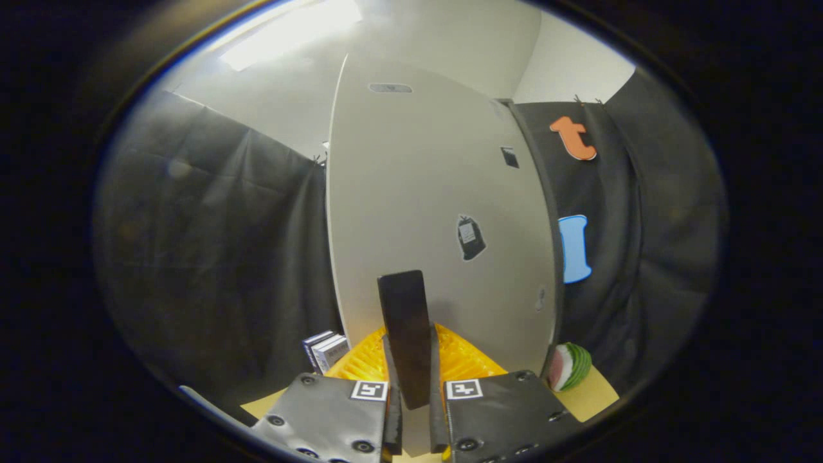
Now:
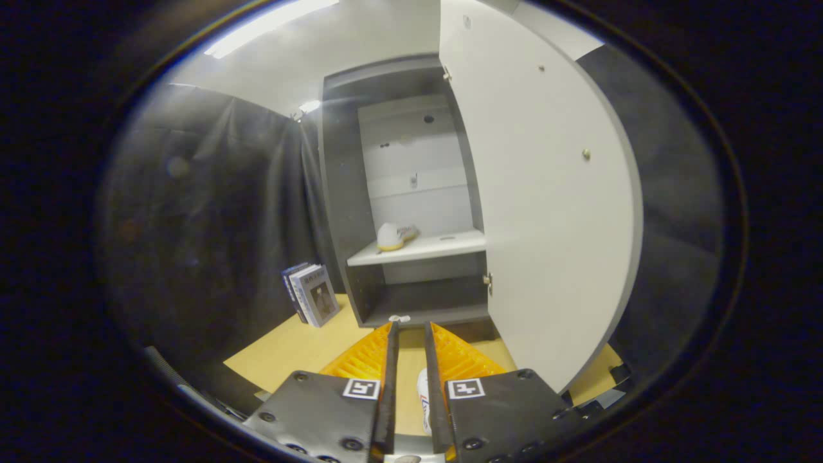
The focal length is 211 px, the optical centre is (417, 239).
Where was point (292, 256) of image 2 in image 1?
[313, 321]
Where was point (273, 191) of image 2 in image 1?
[293, 246]
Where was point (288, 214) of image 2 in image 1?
[309, 272]
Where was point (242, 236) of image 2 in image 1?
[258, 296]
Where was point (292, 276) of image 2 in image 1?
[314, 348]
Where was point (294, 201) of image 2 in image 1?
[316, 258]
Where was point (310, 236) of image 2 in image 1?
[332, 296]
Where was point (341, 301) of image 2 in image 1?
hidden
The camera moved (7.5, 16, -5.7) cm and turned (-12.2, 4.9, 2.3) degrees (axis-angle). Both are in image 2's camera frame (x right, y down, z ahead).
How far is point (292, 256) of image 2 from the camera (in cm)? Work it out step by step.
Same point in image 1: (313, 321)
Lens distortion: too large to triangulate
Estimated depth: about 93.6 cm
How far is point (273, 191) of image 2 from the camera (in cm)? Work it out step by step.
Same point in image 1: (293, 246)
Lens distortion: too large to triangulate
Estimated depth: about 83.2 cm
